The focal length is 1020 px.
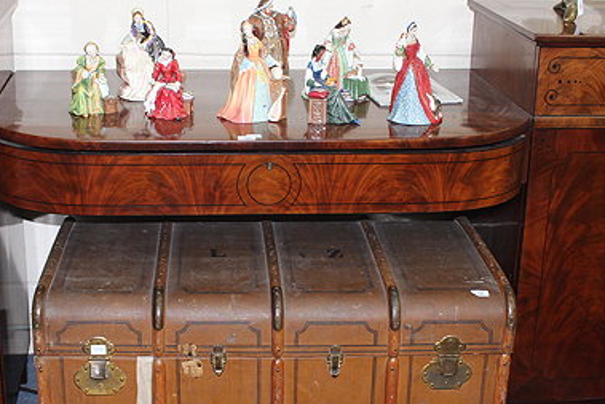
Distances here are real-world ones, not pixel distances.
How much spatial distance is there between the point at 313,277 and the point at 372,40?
929 mm

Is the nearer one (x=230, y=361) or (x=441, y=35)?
(x=230, y=361)

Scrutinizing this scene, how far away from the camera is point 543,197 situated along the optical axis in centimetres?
266

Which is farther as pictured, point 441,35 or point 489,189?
point 441,35

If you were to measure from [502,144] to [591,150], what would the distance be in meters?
0.30

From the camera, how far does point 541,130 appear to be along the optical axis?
2590 millimetres

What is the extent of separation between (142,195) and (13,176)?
12.5 inches

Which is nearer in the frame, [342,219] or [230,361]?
[230,361]

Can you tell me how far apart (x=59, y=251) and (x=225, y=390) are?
584mm

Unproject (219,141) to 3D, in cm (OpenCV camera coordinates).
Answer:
(-19, -14, 234)

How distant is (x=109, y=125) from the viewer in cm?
246

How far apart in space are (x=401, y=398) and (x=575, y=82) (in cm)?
89

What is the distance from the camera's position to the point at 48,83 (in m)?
2.84

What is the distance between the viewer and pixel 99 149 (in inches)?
91.4

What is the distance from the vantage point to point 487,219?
2.99 meters

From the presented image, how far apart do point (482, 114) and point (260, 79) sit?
0.58 meters

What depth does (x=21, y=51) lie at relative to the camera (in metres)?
3.07

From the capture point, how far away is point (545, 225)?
2695 mm

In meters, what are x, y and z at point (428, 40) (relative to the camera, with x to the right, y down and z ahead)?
(0.39, -0.49, 3.18)

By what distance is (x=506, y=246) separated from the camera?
282 cm

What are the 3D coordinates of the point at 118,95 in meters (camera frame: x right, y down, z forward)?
(-0.49, -0.28, 2.71)
